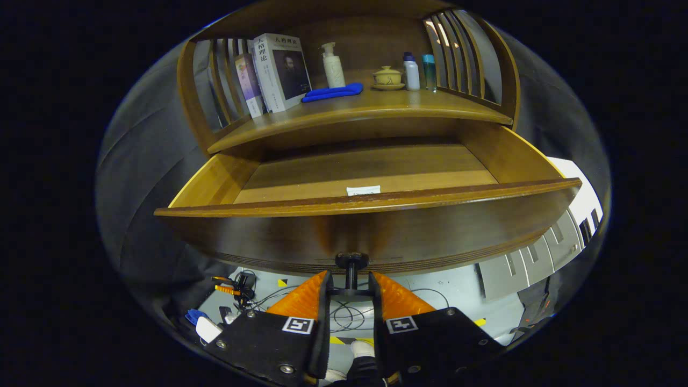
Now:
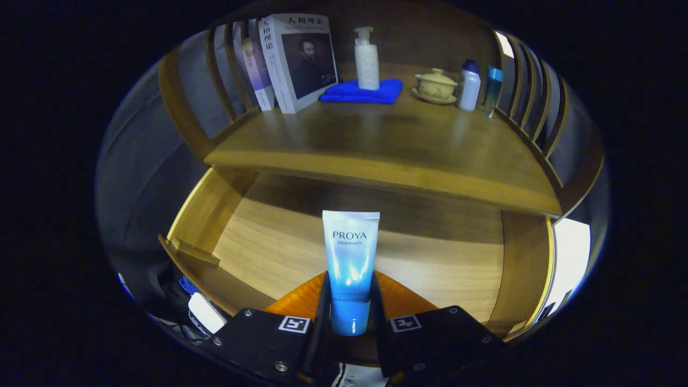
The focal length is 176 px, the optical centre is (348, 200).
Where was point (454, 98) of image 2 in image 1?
[403, 84]
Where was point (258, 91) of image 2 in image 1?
[249, 100]
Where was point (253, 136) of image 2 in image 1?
[254, 125]
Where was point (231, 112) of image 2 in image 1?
[230, 115]
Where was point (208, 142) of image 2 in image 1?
[212, 136]
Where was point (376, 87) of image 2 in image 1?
[344, 86]
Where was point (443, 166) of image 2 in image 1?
[406, 105]
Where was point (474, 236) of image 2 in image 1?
[461, 170]
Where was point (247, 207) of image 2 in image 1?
[248, 194]
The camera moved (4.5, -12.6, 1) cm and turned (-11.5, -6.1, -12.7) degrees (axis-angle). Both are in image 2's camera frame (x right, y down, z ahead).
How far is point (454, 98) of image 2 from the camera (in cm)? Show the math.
Same point in image 1: (403, 84)
Lens distortion: too large to triangulate
Depth by eye ≈ 22.8 cm
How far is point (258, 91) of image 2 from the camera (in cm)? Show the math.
Same point in image 1: (249, 100)
Lens distortion: too large to triangulate
Depth by eye ≈ 25.0 cm
